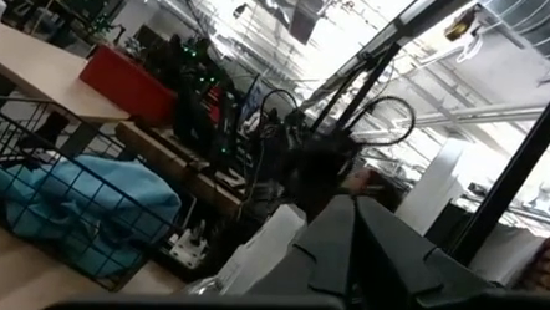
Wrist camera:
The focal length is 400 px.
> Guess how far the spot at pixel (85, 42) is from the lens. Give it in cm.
541 centimetres
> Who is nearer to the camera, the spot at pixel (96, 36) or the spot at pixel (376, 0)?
the spot at pixel (376, 0)
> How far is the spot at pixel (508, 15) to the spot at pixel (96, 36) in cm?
488 centimetres
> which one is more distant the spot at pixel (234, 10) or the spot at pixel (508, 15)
the spot at pixel (234, 10)
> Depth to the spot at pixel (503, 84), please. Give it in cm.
373 centimetres
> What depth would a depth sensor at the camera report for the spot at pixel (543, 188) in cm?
430 centimetres
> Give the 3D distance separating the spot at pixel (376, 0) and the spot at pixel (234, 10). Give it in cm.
214 centimetres
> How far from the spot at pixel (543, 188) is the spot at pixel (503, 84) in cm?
148 centimetres
